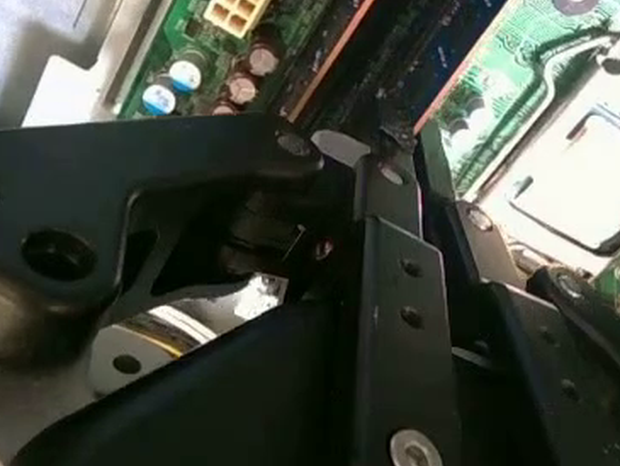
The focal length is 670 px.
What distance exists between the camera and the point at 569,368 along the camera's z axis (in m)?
0.087

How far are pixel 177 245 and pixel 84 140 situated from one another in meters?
0.021

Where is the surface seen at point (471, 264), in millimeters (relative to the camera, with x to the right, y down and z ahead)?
(26, 5, 109)

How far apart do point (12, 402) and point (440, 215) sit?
8.0 centimetres

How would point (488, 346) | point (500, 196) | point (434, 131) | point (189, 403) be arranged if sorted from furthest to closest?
point (500, 196) → point (434, 131) → point (488, 346) → point (189, 403)

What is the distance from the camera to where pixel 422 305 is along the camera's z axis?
0.087 meters

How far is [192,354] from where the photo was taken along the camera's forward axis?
0.076 m

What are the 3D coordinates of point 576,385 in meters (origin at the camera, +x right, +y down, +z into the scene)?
(0.034, 0.019, 0.085)

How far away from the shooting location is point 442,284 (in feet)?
0.310

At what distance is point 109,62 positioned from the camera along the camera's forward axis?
18.2cm

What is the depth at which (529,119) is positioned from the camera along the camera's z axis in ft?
0.548

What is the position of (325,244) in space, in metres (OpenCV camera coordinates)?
(0.003, 0.002, 0.110)

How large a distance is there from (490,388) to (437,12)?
0.305ft

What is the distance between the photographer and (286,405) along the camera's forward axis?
0.240 ft

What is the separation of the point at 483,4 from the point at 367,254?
7.2cm

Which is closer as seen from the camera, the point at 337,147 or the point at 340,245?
the point at 340,245

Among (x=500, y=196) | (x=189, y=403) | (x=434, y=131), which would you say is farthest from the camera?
(x=500, y=196)

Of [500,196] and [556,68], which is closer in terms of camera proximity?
[556,68]

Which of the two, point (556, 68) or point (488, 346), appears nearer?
point (488, 346)

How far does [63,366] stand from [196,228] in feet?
0.109

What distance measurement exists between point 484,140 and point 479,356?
0.310ft

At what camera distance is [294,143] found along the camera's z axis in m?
0.114

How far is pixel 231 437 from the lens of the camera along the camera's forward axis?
0.220ft
